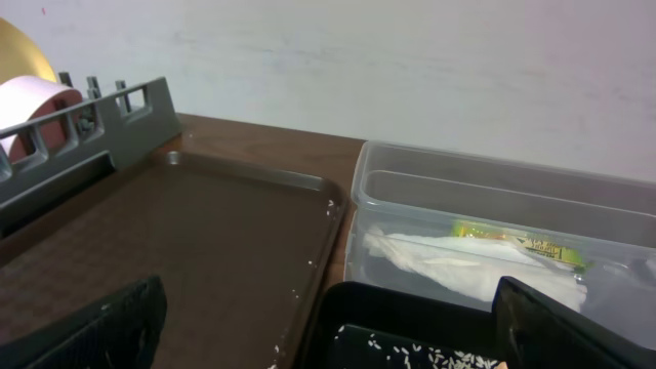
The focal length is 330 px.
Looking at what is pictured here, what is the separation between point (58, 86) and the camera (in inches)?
14.86

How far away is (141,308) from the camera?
8.4 cm

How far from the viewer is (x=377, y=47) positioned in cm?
53.8

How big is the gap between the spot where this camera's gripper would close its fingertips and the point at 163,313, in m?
0.047

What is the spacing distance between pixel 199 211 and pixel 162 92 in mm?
249

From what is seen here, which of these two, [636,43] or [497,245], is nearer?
[497,245]

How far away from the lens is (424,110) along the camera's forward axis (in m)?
0.571

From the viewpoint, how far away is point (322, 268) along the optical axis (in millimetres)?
328

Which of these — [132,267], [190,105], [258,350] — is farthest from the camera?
[190,105]

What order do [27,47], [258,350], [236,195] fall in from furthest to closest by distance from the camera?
1. [27,47]
2. [236,195]
3. [258,350]

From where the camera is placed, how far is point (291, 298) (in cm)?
29.5

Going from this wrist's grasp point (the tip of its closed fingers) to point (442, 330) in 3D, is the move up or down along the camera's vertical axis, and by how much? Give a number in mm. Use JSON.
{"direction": "down", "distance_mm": 83}

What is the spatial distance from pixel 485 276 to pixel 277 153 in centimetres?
36.1

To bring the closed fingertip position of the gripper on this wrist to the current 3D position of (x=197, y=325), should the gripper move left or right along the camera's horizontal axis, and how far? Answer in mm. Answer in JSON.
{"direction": "left", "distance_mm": 102}

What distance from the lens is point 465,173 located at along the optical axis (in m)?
0.357

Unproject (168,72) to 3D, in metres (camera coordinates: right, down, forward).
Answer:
(-0.303, -0.214, 0.640)

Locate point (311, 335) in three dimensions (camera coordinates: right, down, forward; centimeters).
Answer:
(-1.0, 11.1, 24.1)

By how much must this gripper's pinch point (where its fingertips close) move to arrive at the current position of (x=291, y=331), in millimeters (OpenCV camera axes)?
(-27, 84, 172)

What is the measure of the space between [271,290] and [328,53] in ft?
1.352

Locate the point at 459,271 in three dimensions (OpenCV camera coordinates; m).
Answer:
(0.123, 0.081, 0.304)

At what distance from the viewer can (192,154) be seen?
490mm

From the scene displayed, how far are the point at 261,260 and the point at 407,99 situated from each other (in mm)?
383

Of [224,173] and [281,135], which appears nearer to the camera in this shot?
[224,173]

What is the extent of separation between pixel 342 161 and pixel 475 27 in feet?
0.927

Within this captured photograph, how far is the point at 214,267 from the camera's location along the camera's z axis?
0.321m

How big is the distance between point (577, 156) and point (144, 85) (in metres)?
0.702

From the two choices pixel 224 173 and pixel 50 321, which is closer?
pixel 50 321
